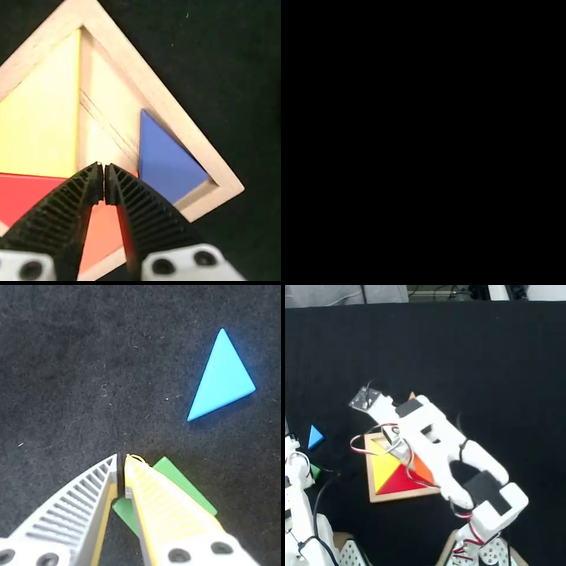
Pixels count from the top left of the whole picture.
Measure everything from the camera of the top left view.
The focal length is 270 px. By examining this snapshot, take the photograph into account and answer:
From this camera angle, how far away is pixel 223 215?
0.517 feet

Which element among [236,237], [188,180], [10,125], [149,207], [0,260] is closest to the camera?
[0,260]

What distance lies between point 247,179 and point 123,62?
91 millimetres

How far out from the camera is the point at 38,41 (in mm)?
106

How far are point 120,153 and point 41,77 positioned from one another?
2.08 inches

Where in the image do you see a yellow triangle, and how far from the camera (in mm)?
[30,126], 120 mm

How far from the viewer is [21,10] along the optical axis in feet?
0.349

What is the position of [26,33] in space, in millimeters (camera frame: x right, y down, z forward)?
(-49, -46, 110)

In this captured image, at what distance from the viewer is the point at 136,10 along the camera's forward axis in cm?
11.1

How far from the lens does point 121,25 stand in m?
0.112

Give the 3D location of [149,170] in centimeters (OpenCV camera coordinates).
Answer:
(0.4, 1.5, 13.6)

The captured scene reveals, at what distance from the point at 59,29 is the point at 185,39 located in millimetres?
53

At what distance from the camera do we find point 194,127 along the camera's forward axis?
5.02 inches

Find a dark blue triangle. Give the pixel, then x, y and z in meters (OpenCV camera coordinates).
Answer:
(165, 158), at (0.012, 0.009, 0.134)

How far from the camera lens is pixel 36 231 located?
0.280 feet

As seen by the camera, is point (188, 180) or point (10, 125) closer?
point (10, 125)

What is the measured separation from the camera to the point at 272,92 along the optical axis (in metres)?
0.130

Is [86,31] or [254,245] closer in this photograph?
[86,31]

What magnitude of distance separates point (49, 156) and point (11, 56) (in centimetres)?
4.8
